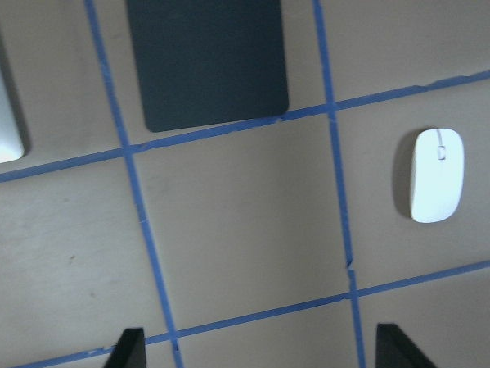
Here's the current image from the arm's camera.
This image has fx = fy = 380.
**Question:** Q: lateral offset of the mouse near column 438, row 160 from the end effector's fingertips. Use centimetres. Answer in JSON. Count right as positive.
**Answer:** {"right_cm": 22.7}

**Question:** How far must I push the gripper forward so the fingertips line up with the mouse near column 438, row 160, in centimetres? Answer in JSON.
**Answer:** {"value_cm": 28.4}

